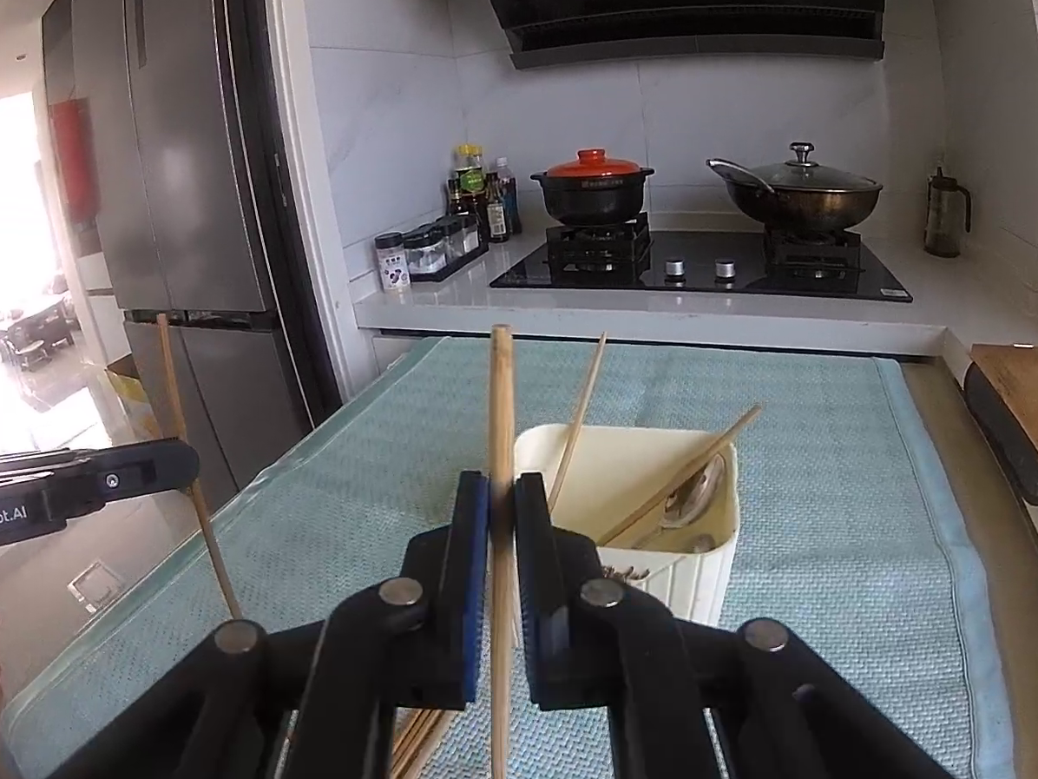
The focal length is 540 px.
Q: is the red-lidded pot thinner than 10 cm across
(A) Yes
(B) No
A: B
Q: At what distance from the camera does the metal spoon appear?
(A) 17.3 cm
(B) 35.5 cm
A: B
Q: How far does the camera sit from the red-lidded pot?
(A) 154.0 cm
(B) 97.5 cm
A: B
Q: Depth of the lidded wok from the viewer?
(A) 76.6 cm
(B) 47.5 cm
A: A
